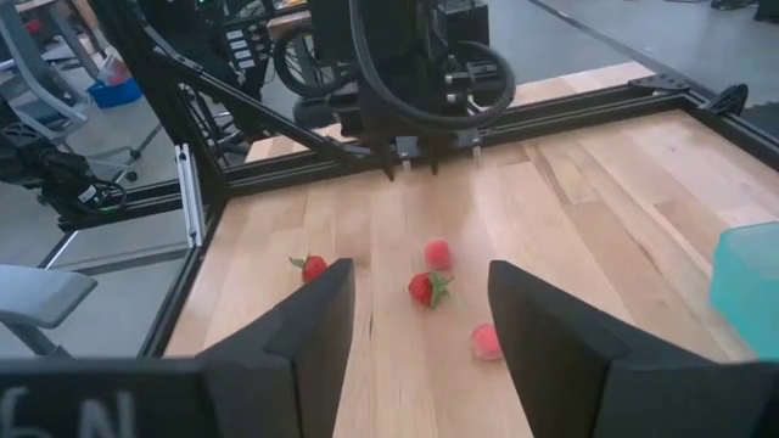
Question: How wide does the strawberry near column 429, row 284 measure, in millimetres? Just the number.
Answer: 40

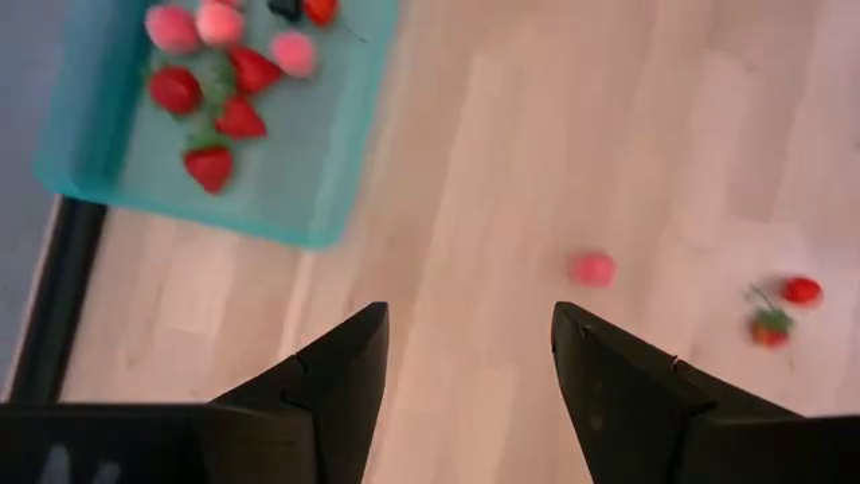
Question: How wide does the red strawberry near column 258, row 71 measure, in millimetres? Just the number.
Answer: 26

